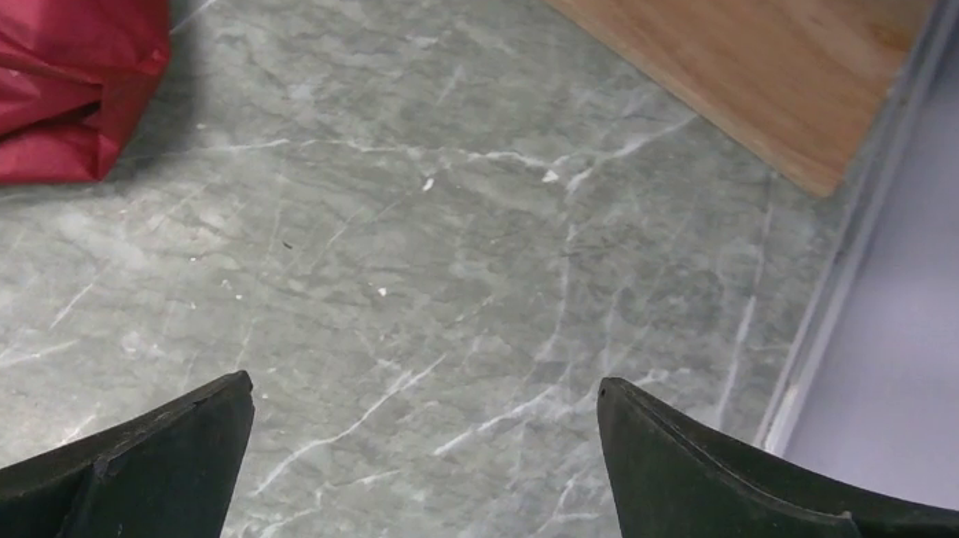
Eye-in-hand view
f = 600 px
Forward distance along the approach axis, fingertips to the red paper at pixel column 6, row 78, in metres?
0.172 metres or so.
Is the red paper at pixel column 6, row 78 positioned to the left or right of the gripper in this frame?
I'm going with left.
